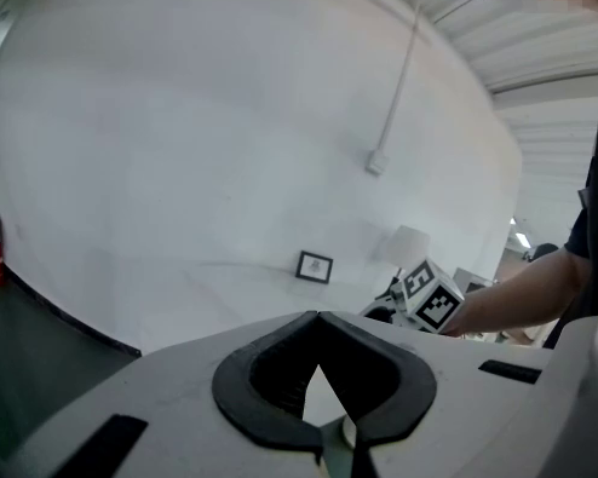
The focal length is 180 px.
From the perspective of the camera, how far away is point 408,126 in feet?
2.368

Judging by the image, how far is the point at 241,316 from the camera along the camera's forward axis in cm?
40.8

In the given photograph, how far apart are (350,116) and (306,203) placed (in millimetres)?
425

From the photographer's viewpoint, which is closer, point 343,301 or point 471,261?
point 343,301

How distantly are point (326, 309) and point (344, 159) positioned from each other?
586mm

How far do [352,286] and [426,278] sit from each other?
2.210 feet

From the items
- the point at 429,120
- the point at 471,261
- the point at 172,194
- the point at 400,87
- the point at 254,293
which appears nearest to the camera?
the point at 254,293

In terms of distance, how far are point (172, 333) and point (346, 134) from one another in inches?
33.11

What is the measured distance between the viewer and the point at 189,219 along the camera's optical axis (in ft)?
2.079

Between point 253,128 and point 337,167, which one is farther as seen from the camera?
point 337,167

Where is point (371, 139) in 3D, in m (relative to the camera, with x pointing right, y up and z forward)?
(0.317, 0.440, 0.703)

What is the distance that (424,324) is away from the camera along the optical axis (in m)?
0.214

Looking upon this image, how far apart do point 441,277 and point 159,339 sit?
44.6cm

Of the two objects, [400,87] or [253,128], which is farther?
[400,87]

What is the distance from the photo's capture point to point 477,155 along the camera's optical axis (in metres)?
0.882

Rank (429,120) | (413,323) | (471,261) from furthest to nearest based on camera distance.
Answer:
(471,261) > (429,120) > (413,323)

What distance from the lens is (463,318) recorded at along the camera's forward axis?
0.683 feet

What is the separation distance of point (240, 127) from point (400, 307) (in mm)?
723

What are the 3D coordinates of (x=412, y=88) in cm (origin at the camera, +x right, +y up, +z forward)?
(58.5, 78.2, 66.9)

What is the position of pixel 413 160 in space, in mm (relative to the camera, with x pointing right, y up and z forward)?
(579, 395, 774)

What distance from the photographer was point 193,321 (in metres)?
0.332

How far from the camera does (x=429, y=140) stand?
2.515 ft

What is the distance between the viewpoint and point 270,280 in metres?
0.645
